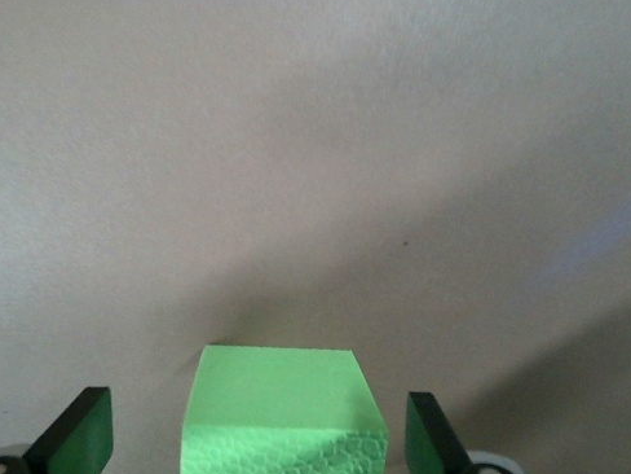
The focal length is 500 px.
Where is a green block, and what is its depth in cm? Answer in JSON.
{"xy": [285, 444], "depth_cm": 14.2}
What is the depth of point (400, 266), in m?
0.200
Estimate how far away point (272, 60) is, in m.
0.185
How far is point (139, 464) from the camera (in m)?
0.206
